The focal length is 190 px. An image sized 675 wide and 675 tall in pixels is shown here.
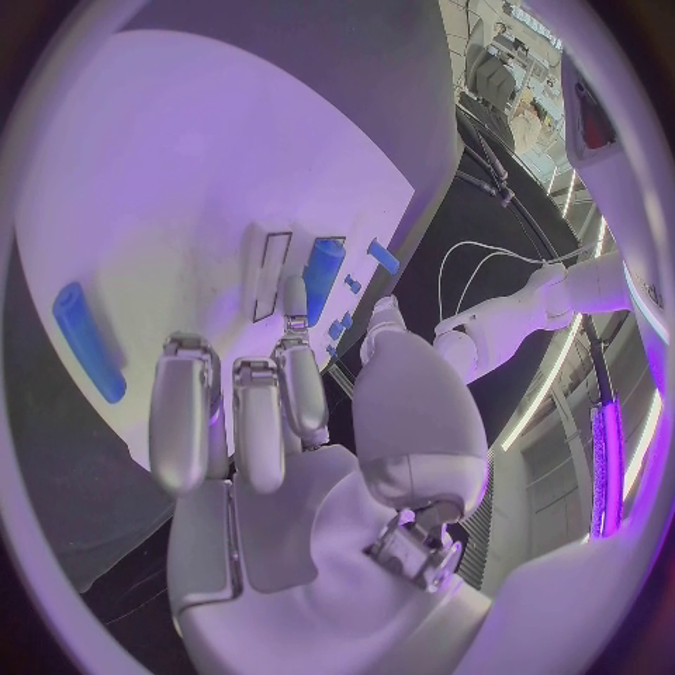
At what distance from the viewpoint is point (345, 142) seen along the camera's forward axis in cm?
10.8

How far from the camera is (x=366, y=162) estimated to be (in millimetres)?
138

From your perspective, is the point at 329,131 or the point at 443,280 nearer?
the point at 329,131

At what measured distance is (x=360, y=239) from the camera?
0.214 meters

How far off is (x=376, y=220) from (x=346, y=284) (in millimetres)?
80

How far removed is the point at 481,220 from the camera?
0.492 meters

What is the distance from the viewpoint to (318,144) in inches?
3.70

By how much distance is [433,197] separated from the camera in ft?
1.319

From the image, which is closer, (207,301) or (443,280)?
(207,301)

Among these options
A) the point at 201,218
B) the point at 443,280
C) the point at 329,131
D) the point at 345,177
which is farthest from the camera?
the point at 443,280

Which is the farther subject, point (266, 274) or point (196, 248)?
point (266, 274)

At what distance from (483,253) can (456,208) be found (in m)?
0.163

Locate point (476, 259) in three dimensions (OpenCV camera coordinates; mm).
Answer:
(530, -227, 547)

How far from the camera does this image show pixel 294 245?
117 millimetres

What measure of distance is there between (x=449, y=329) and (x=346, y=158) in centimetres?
30.7

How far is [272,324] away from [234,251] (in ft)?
0.272

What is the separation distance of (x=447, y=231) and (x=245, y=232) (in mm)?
717

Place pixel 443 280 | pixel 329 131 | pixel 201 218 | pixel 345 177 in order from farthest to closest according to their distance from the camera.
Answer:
pixel 443 280
pixel 345 177
pixel 329 131
pixel 201 218

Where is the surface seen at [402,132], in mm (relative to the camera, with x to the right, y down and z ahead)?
(77, -175, 148)

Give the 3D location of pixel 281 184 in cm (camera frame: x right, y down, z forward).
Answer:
(-2.8, -7.1, 9.4)

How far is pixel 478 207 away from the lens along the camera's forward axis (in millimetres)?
486

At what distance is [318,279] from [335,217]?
0.178 ft

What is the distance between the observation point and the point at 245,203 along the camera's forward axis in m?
0.084
